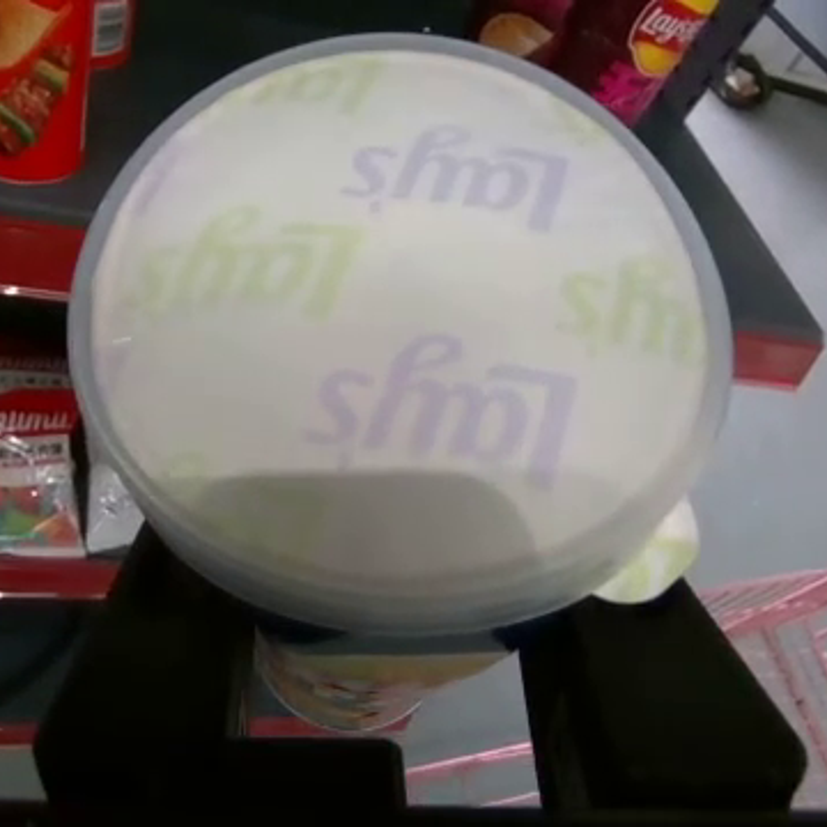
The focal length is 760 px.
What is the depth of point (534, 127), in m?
0.08
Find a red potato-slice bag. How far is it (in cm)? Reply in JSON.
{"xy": [10, 518], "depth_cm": 72.6}
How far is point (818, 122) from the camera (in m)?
3.19
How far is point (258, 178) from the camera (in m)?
0.08
